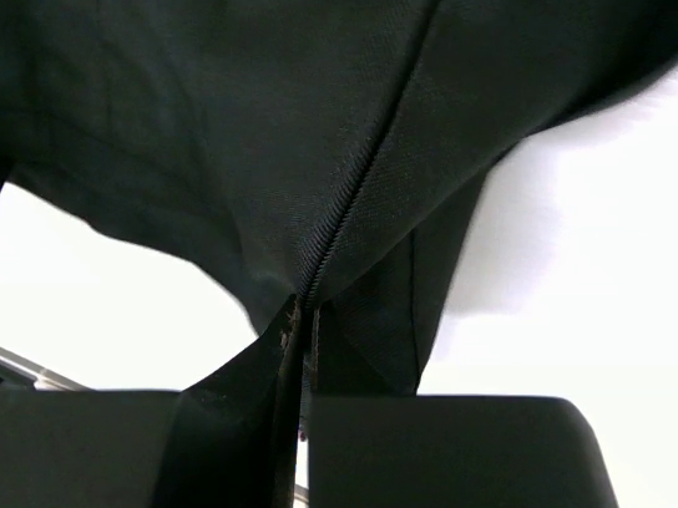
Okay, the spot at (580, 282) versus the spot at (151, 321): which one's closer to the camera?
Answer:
The spot at (580, 282)
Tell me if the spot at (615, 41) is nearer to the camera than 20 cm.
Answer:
Yes
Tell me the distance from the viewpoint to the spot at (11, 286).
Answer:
Around 36.3 cm
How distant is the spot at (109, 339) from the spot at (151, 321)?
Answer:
Around 5.4 cm
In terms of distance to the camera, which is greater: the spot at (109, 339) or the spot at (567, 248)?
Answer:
The spot at (109, 339)
